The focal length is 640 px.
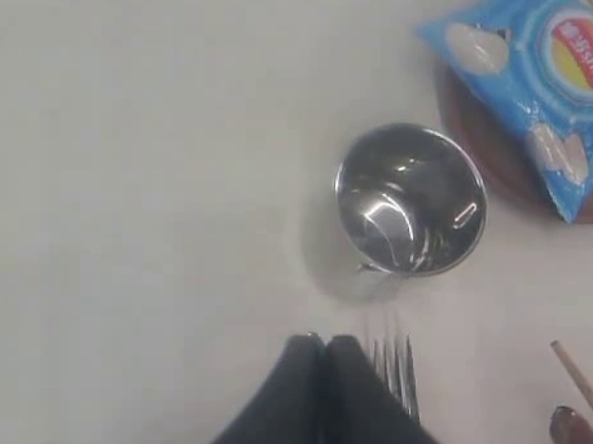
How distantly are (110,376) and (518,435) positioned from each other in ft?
0.674

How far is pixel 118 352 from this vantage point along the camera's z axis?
305 millimetres

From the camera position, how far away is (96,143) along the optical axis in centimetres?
33.5

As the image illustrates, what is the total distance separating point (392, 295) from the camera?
0.336 m

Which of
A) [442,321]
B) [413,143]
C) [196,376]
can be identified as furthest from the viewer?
[442,321]

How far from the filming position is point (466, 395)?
0.327m

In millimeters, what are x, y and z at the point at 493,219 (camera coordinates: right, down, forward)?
(113, -1, 360)

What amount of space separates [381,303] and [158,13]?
0.665 feet

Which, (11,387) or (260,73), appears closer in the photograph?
(11,387)

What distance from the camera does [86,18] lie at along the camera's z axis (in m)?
0.355

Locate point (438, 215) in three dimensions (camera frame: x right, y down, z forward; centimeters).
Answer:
(6.9, -0.3, 30.5)

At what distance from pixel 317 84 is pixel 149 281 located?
14.6 centimetres

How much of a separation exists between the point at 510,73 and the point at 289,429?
0.307 metres

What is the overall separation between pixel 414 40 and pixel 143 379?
9.79 inches

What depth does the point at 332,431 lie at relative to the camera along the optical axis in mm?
84

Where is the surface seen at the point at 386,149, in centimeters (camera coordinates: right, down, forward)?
(4.1, -3.3, 28.7)

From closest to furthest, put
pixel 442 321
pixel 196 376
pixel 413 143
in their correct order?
pixel 413 143 < pixel 196 376 < pixel 442 321

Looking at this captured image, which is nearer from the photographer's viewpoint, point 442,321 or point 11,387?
point 11,387

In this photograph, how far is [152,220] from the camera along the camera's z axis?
327 mm

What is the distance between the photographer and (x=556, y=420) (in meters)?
0.245

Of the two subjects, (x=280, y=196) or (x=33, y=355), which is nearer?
(x=33, y=355)

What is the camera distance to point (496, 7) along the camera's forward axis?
1.163 feet

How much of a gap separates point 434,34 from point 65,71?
0.651 feet
